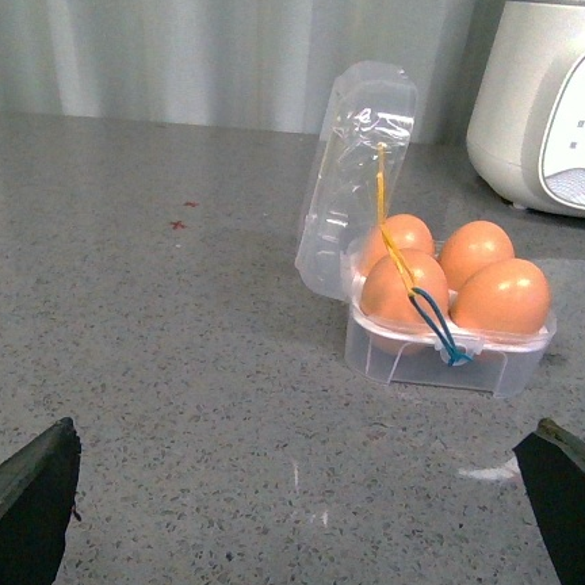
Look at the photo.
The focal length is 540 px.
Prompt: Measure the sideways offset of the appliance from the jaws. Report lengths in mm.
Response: 248mm right

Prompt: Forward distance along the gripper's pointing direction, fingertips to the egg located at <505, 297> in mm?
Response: About 144mm

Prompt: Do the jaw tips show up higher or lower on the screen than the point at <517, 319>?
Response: Lower

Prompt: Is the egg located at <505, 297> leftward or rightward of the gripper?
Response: Right

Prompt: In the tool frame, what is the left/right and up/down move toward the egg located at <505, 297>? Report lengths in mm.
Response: 109mm right, 44mm down

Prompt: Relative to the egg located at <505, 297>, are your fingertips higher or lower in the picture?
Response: Lower

